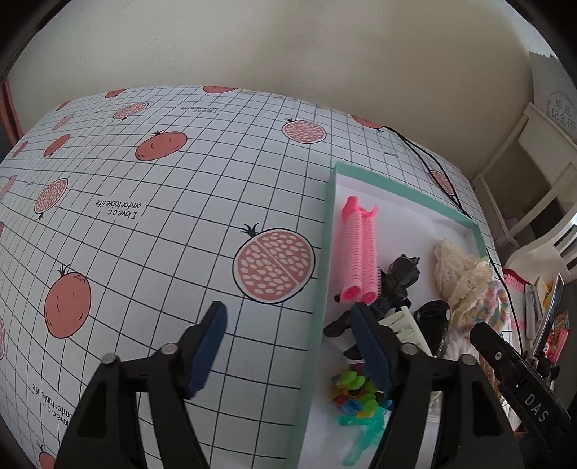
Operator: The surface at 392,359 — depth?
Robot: Approximately 6.9 cm
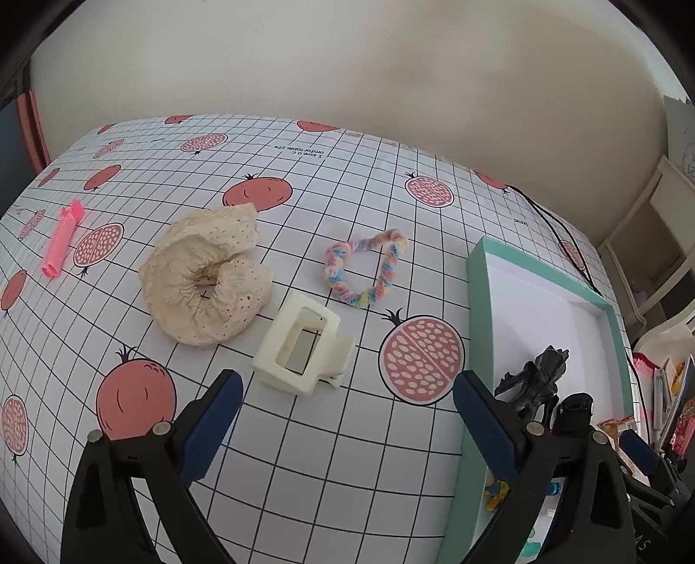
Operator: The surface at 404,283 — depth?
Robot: Approximately 20.7 cm
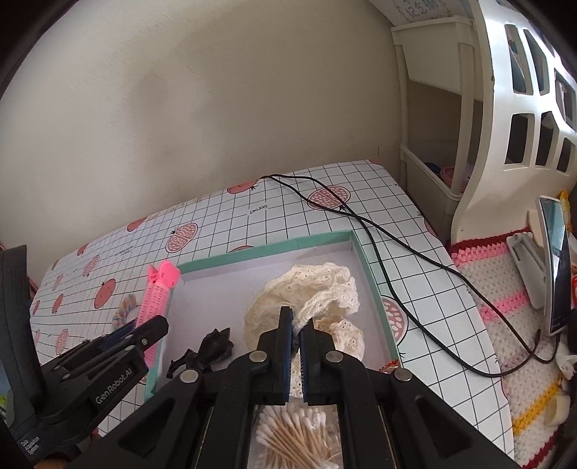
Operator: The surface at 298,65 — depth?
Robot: Approximately 30.2 cm
